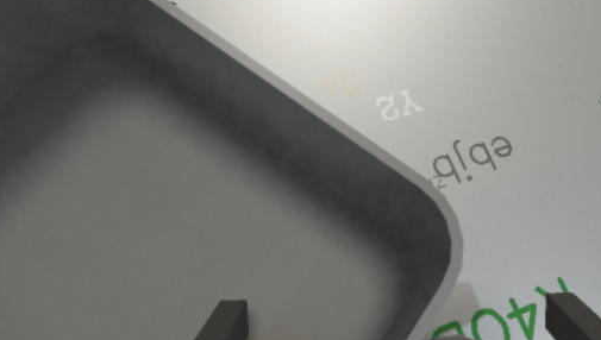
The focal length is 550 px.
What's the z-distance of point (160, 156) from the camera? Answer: approximately 0.188 meters
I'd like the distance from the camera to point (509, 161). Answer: approximately 0.196 meters
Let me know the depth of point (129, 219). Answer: approximately 0.179 meters
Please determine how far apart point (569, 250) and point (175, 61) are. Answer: approximately 0.150 meters
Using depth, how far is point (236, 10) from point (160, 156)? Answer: approximately 0.066 meters
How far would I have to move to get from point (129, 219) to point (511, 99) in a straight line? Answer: approximately 0.145 meters
